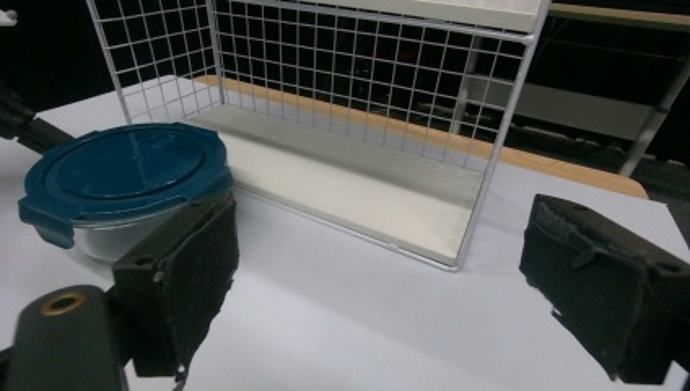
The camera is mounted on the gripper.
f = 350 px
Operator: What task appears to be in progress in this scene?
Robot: Possibly placing an item on the shelf.
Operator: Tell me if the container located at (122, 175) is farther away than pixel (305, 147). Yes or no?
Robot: no
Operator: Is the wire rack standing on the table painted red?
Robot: No, the rack is white.
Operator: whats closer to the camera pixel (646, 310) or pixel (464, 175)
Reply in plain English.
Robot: Pixel (646, 310) is closer.
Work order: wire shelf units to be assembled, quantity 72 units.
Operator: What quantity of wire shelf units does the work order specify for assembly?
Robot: 72 units
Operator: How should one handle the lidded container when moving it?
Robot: Grip it firmly around the sides of its body and keep it level, rather than lifting it by the lid clips.
